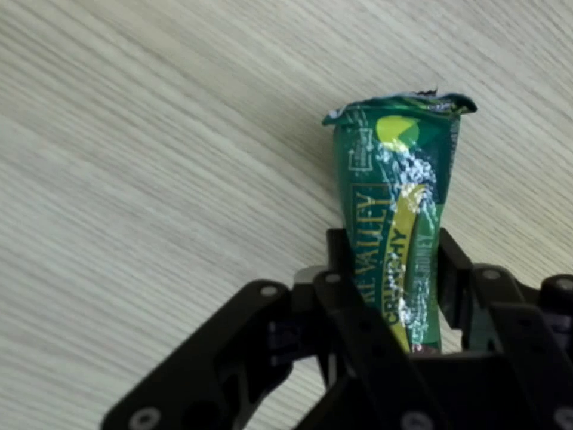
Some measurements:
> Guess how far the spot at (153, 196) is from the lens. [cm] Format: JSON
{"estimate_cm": 19.7}
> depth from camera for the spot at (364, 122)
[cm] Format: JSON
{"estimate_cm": 13.7}
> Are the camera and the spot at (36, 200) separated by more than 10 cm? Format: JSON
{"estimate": true}
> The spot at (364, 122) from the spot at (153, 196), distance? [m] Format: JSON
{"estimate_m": 0.105}
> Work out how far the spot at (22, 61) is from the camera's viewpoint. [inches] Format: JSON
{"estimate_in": 6.9}
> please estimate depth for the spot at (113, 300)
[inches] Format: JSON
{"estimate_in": 8.3}
